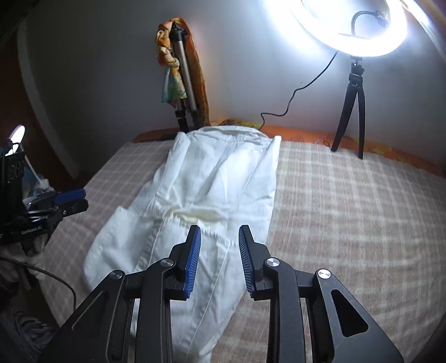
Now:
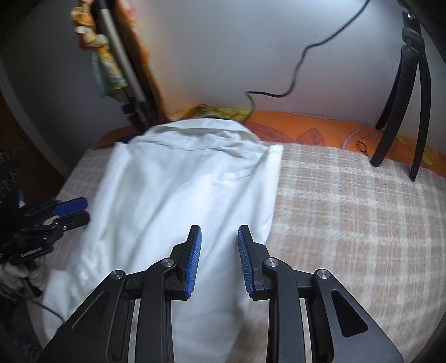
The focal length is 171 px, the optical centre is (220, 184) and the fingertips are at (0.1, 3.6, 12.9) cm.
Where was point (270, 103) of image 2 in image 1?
[274, 121]
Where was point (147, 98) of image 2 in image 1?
[197, 108]
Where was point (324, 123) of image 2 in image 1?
[305, 132]
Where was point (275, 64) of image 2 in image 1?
[278, 98]
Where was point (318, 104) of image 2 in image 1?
[301, 121]
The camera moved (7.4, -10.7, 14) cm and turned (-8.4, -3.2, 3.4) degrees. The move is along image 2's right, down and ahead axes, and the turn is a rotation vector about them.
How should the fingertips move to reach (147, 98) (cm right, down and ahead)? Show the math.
Same point in image 1: (197, 108)
Lens distortion: too large to triangulate
Depth ≈ 24.1 cm
Right of the camera ≈ -12.1 cm
Down from the camera ≈ -14.3 cm
Offset = (right, down, depth) − fingertips = (-12.1, -14.3, 24.1) − (0.1, 3.6, 12.9) = (-12.2, -17.9, 11.2) cm
Between the fingers? no
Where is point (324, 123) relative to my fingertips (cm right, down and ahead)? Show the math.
Same point in image 1: (305, 132)
Lens distortion: too large to triangulate
Depth ≈ 19.0 cm
Right of the camera ≈ 14.1 cm
Down from the camera ≈ -8.1 cm
Offset = (right, down, depth) − fingertips = (14.1, -8.1, 19.0) − (0.1, 3.6, 12.9) = (14.0, -11.7, 6.1) cm
Between the fingers? no
